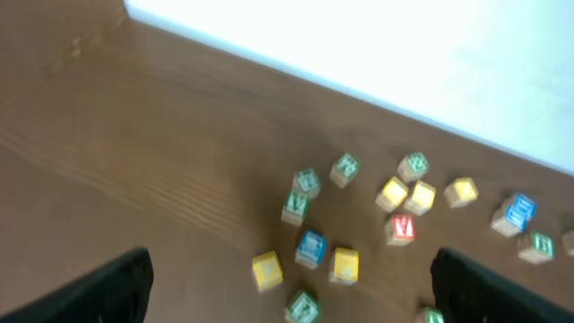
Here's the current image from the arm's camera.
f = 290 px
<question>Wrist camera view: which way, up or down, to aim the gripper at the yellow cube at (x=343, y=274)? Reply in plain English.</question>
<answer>In image space, the end effector points at the yellow cube at (x=343, y=274) after moving down.</answer>
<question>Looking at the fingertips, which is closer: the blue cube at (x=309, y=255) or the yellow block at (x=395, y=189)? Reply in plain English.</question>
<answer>Between the blue cube at (x=309, y=255) and the yellow block at (x=395, y=189), my fingertips are closest to the blue cube.</answer>
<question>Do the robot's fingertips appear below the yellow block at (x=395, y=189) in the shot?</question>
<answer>Yes.</answer>
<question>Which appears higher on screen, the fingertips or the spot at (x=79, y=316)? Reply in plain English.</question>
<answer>The fingertips are higher in the image.</answer>
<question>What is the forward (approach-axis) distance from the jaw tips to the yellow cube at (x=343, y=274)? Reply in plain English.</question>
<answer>Counting only the direction the gripper points, the yellow cube at (x=343, y=274) is ahead of the jaw tips by 19.0 cm.</answer>
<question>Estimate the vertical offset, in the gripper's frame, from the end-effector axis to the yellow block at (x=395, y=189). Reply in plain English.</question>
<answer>The TCP, moving up or down in the end effector's frame to center on the yellow block at (x=395, y=189), needs to go 15.6 cm down.</answer>
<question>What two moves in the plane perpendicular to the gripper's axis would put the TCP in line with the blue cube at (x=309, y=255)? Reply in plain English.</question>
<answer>The in-plane displacement from the gripper axis to the blue cube at (x=309, y=255) amounts to 2.6 cm right and 19.4 cm down.</answer>
